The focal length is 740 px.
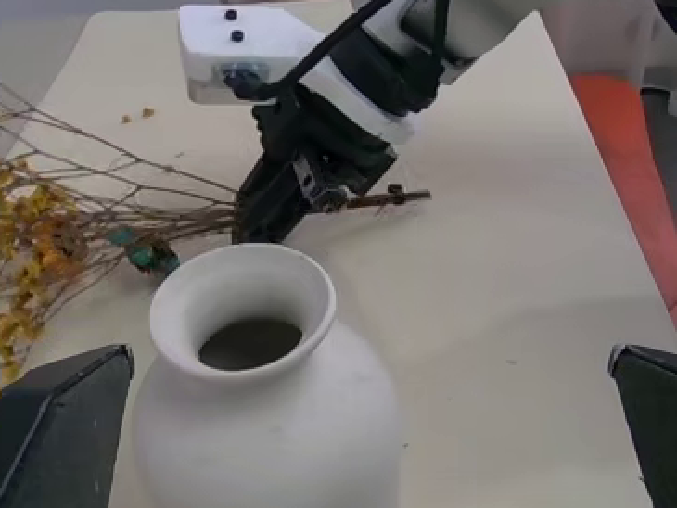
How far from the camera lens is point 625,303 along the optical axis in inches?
13.88

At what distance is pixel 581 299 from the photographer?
356mm

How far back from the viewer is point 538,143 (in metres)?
0.462

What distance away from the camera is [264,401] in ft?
0.571

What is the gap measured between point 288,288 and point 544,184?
0.901 ft

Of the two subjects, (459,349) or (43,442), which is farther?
(459,349)

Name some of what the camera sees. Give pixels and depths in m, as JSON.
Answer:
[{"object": "round vase", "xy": [264, 468], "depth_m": 0.173}]

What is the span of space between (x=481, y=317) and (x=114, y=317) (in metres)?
0.182

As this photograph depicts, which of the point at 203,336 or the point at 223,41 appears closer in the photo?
the point at 203,336

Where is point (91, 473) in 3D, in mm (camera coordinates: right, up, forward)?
(-29, -26, 82)

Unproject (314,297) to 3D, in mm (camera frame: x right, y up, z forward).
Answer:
(-6, -11, 183)

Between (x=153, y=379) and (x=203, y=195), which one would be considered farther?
(x=203, y=195)

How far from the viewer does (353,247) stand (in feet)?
1.293

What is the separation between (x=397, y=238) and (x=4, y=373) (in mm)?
210

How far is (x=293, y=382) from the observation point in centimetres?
17.6

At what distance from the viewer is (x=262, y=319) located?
19.7 cm

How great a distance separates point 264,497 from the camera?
17.4cm

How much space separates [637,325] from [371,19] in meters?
0.182
